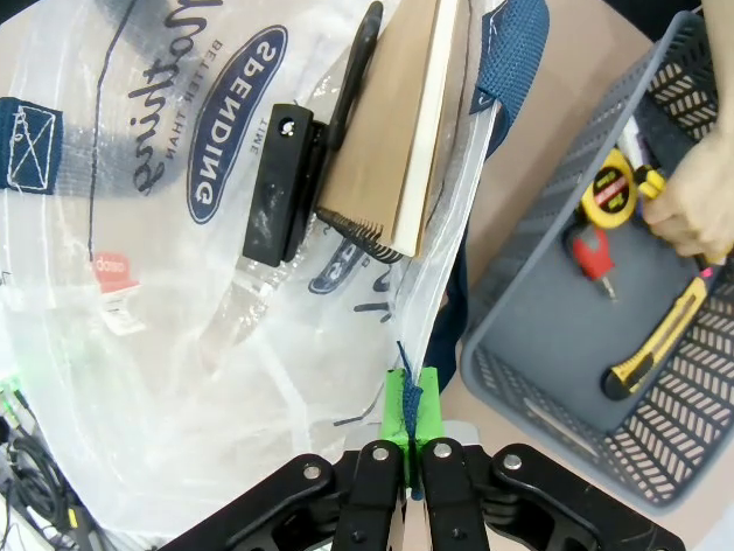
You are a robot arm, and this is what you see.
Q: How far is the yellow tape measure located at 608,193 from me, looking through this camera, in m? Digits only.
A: 0.303
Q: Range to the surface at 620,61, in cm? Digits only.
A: 30.9
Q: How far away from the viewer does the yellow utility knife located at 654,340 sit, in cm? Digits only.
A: 31.4
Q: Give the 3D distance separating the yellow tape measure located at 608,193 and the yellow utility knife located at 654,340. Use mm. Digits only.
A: 136
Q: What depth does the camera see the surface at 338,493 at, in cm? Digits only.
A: 9.0
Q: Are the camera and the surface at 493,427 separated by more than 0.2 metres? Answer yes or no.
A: yes
